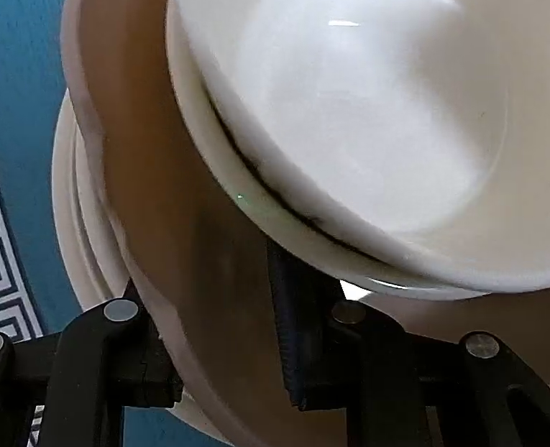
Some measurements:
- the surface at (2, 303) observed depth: 6 inches
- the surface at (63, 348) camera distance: 3 inches
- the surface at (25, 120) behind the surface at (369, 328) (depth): 3 inches
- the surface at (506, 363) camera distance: 3 inches
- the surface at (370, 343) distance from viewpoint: 3 inches
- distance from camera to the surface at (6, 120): 7 inches
